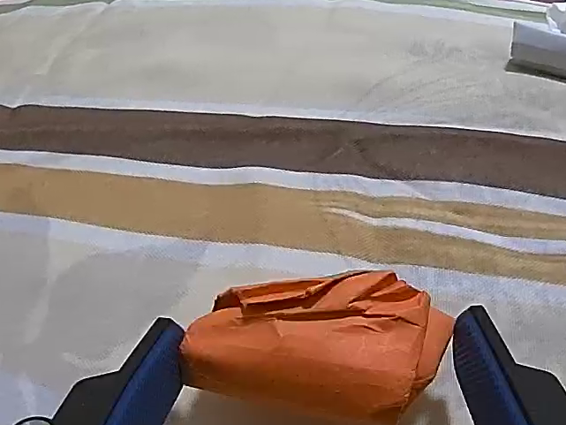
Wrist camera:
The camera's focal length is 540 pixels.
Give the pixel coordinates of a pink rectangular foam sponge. no pink rectangular foam sponge visible
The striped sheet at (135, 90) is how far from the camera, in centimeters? 22.1
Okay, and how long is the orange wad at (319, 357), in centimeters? 5.4
